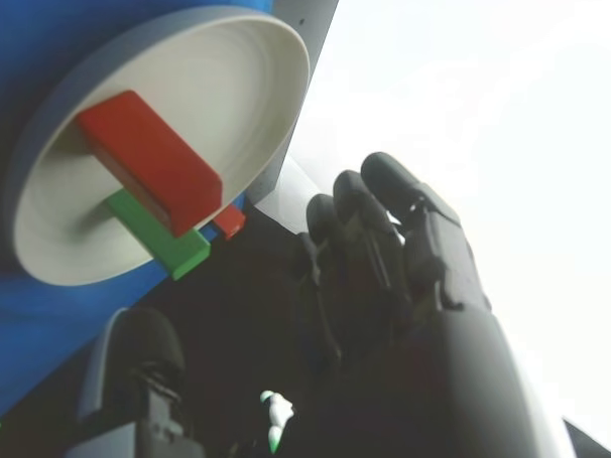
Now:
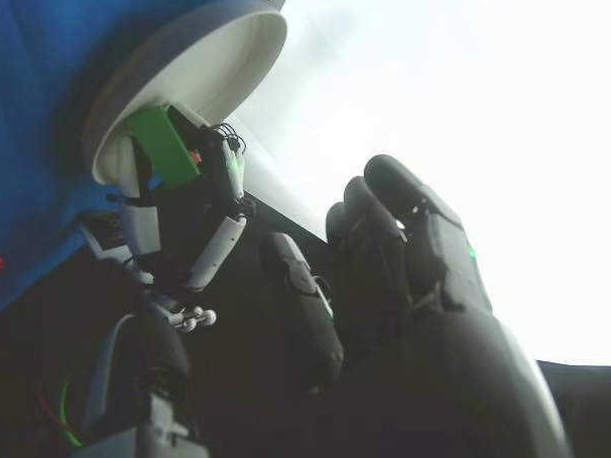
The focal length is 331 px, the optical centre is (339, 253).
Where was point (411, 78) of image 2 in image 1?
[517, 107]
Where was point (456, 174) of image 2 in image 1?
[587, 239]
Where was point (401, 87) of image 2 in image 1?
[501, 120]
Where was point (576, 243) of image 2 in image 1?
out of view
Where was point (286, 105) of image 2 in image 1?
[347, 148]
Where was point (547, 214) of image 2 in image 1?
out of view
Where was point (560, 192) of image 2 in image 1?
out of view
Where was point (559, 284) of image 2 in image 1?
out of view
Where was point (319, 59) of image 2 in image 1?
[383, 92]
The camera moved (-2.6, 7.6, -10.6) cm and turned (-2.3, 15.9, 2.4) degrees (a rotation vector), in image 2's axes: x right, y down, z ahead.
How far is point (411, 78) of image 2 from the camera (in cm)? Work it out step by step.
Match in image 1: (517, 107)
Lens distortion: small
Without the rotation = (517, 107) rotated by (2.3, -15.9, -2.4) degrees = (408, 101)
Parallax in y = 101 - 78 = 23 px
Pixels from centre = 101 - 253 = -152 px
Depth = (focal length * move down - pixels from centre * move ahead) / parallax = (331 * 7.6 - (-152) * (-10.6)) / 23 = (2515.6 - 1611.2) / 23 = 904.4 / 23 = 39.3 cm
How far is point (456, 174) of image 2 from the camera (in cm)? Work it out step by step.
Match in image 1: (587, 239)
Lens distortion: small
Without the rotation = (587, 239) rotated by (2.3, -15.9, -2.4) degrees = (465, 221)
Parallax in y = 221 - 174 = 47 px
Pixels from centre = 221 - 253 = -32 px
Depth = (focal length * move down - pixels from centre * move ahead) / parallax = (331 * 7.6 - (-32) * (-10.6)) / 47 = (2515.6 - 339.2) / 47 = 2176.4 / 47 = 46.3 cm
